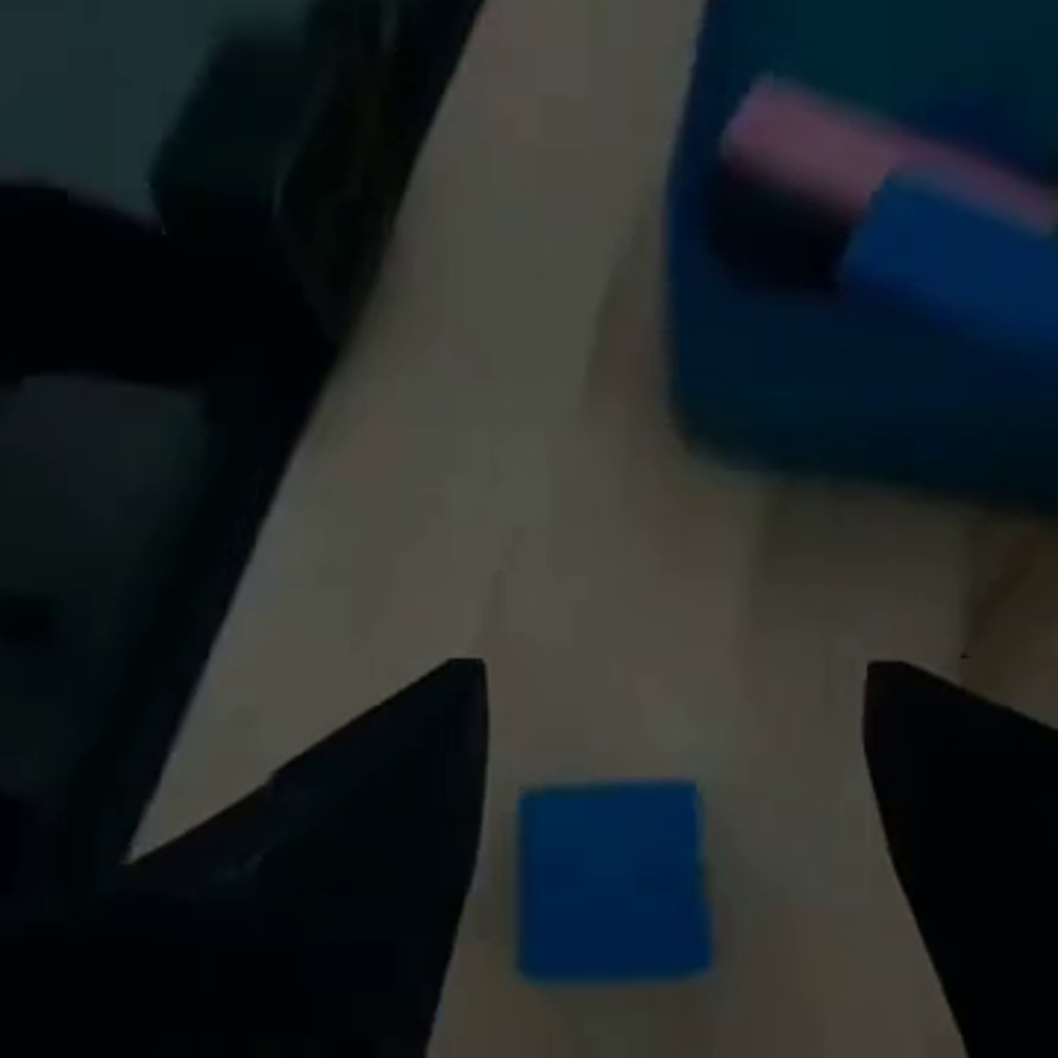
Operator: What's the z-distance of the small blue cube from the camera in millimetres?
Robot: 150
Operator: Can I get the width of the small blue cube in millimetres?
Robot: 29
